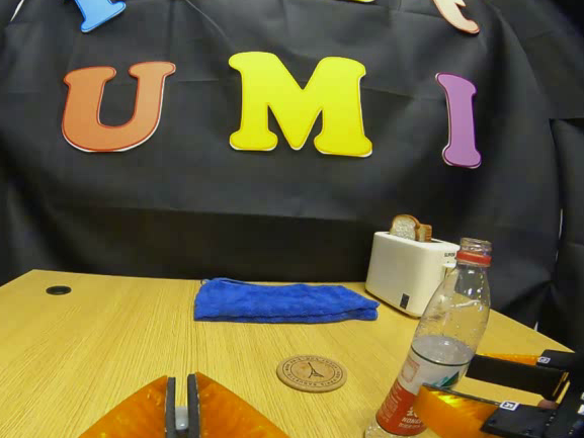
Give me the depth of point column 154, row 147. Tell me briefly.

Around 68.9 cm.

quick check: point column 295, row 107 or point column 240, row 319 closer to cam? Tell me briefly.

Point column 240, row 319 is closer.

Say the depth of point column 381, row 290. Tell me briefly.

About 68.6 cm.

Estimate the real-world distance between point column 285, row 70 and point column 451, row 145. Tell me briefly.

Approximately 48.2 cm.

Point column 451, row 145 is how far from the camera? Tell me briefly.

It's about 78.5 cm away.

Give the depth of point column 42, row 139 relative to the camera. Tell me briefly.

62.6 cm from the camera.

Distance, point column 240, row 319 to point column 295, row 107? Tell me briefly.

My estimate is 55.5 cm.

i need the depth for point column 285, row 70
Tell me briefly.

Its depth is about 74.6 cm.

